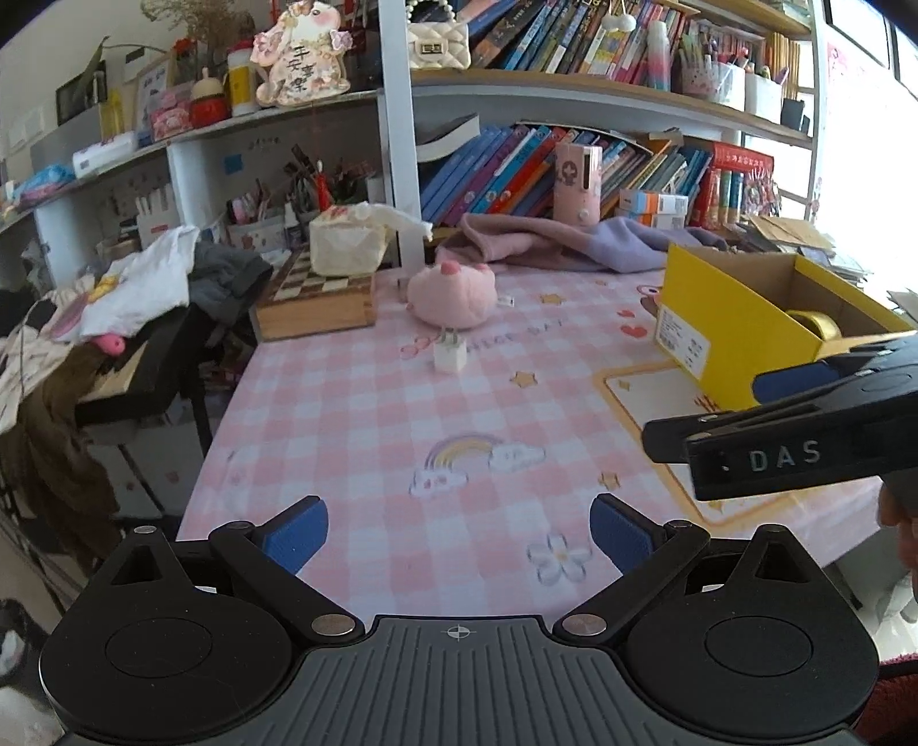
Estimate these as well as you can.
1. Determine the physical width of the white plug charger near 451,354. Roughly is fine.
3 centimetres.
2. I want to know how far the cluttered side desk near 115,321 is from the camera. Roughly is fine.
46 centimetres.
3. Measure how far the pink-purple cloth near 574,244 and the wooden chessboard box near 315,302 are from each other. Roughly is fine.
39 centimetres.
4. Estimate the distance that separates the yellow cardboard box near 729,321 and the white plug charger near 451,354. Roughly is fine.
27 centimetres.
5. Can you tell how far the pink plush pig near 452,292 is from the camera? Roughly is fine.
44 centimetres.
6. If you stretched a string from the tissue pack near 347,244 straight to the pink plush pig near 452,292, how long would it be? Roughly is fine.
16 centimetres.
